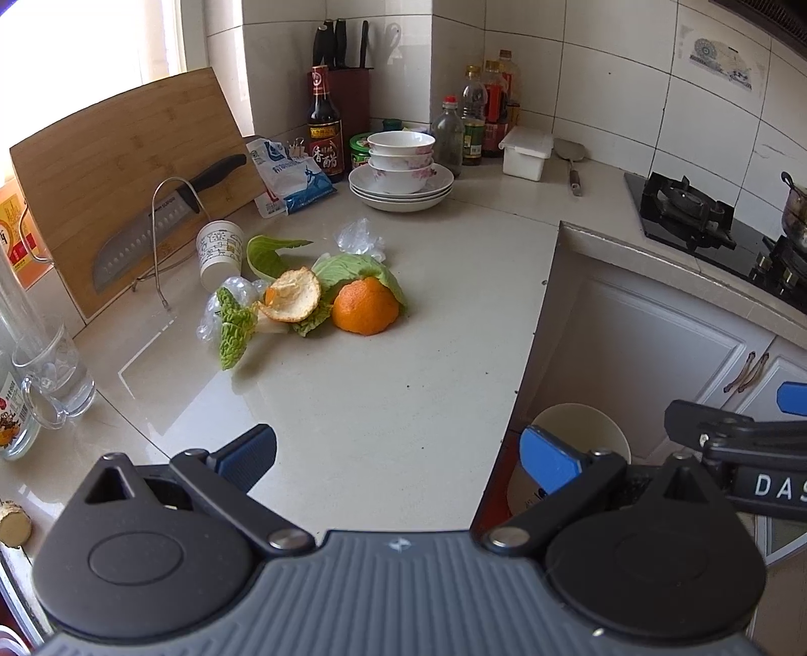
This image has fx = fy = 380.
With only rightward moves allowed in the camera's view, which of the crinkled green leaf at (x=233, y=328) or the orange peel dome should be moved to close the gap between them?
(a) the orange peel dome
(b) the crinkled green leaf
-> (b) the crinkled green leaf
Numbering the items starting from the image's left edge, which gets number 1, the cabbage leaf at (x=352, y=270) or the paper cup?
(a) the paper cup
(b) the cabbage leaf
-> (a) the paper cup
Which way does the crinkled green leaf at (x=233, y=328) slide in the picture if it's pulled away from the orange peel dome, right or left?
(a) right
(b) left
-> (b) left
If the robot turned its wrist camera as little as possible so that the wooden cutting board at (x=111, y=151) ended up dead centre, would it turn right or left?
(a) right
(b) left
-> (b) left
